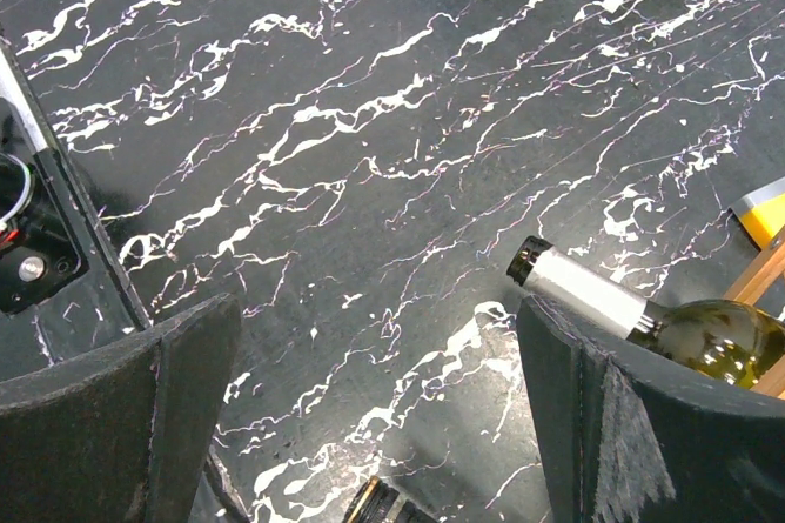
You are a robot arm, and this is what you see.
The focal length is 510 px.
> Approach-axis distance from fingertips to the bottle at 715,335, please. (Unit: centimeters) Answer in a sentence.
Counting only the direction the gripper points, the bottle at 715,335 is ahead of the jaw tips by 3.7 centimeters.
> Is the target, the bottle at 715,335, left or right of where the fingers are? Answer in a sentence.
To center on the bottle at 715,335, the arm must translate right.
